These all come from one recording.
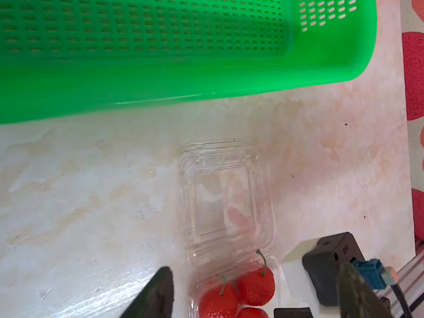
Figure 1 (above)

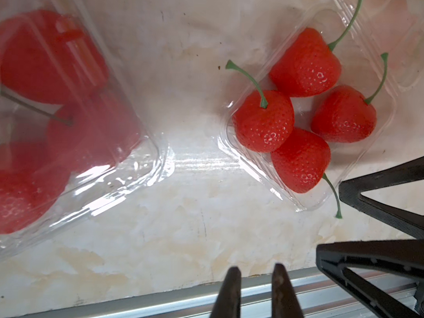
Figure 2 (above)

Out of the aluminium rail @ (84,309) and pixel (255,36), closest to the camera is pixel (255,36).
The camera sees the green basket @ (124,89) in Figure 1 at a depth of 5.5 inches.
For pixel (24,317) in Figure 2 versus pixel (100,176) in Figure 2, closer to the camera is pixel (100,176) in Figure 2.
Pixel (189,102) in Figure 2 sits 6.6 inches from the camera.
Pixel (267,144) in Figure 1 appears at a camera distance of 12.1 inches.
